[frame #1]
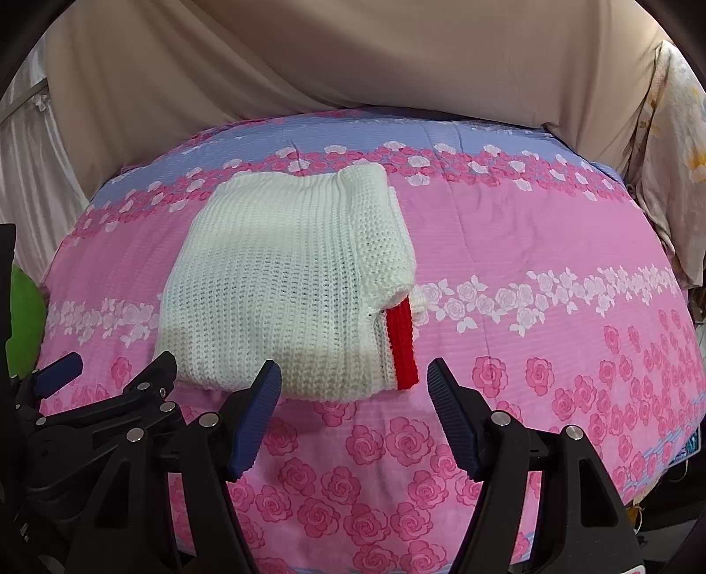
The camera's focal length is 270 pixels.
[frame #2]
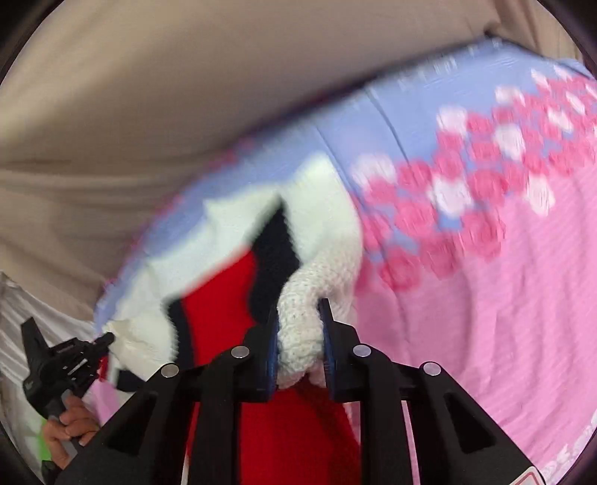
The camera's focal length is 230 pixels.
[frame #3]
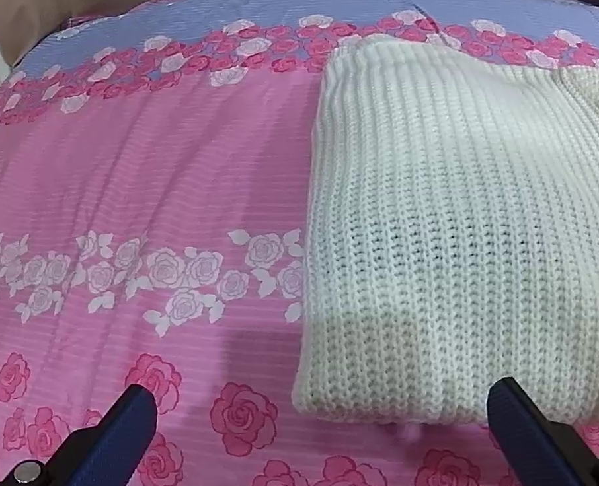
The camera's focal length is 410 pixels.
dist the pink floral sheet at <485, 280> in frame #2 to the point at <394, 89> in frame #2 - 28.7 centimeters
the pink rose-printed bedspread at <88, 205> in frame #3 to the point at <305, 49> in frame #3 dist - 25.1 centimeters
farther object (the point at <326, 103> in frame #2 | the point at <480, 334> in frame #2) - The point at <326, 103> in frame #2
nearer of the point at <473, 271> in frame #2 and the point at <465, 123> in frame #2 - The point at <473, 271> in frame #2
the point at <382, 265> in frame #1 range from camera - 21.3 centimeters
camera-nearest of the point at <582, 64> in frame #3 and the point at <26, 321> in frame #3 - The point at <26, 321> in frame #3
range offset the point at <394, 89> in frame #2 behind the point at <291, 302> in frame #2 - 13.8 centimeters
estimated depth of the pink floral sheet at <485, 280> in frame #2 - 12.2 centimeters
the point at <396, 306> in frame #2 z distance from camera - 15.5 centimeters
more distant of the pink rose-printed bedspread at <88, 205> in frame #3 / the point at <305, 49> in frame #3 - The point at <305, 49> in frame #3
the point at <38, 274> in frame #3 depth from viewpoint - 27.6 centimeters
